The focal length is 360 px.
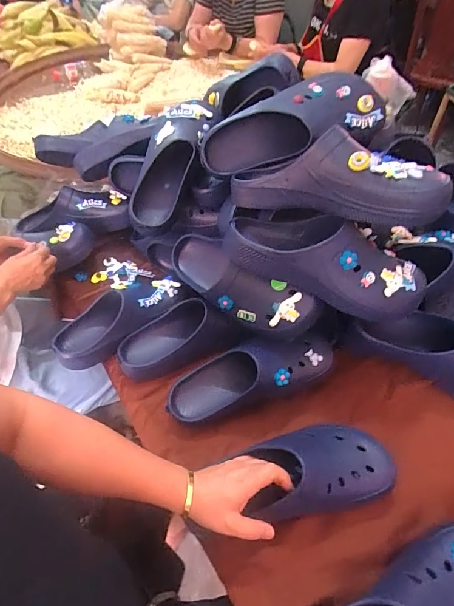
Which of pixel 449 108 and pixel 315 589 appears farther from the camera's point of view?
pixel 449 108

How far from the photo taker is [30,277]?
0.676 m

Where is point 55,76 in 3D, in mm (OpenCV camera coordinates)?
(-797, -1053, 1673)

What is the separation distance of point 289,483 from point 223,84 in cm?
77.8

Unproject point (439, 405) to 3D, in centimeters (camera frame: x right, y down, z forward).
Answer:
(35.4, 17.0, 59.9)

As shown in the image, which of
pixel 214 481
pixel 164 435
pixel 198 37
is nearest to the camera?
pixel 214 481

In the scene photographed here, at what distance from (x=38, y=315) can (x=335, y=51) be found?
1298mm

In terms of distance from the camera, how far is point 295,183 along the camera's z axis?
503 millimetres

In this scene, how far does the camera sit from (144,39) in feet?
5.294

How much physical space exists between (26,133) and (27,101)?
0.301m

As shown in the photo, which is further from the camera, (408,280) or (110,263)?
(110,263)

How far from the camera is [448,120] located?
2272mm

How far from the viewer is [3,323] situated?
0.836 m

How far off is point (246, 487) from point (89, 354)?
0.365m

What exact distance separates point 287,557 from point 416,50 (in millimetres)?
2784

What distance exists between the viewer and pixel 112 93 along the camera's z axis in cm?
138.3

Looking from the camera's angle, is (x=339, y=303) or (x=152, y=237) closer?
(x=339, y=303)

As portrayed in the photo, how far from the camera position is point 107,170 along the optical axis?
2.639ft

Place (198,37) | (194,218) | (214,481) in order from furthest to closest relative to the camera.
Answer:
(198,37), (194,218), (214,481)

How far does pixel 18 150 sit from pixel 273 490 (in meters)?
1.290

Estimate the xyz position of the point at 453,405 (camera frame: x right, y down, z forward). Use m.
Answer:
(0.375, 0.171, 0.597)

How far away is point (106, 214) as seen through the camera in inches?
32.62

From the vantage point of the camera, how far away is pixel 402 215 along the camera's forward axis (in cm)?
44.7
